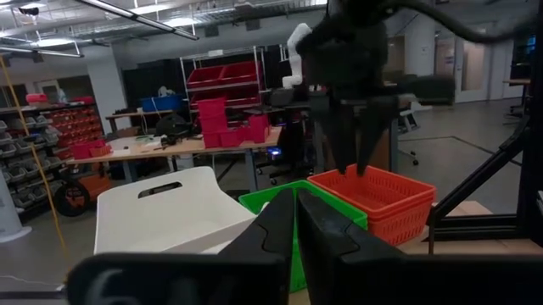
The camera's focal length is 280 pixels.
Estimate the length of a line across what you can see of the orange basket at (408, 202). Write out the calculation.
Physical size ≈ 15.6 cm
Opposite edges: (315, 184), (426, 219)
Apparent size = √((426 − 315)² + (219 − 184)²) = 116 px
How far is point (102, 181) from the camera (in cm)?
335.2
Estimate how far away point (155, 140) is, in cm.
265.4
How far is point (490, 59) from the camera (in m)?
5.14
